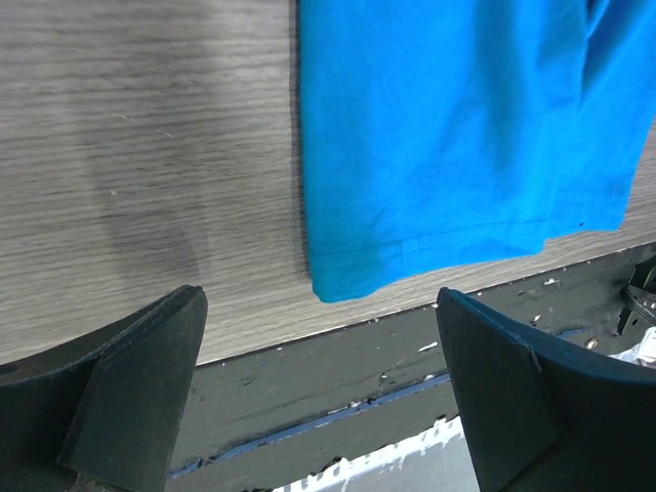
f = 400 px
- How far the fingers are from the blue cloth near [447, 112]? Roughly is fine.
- 9 centimetres
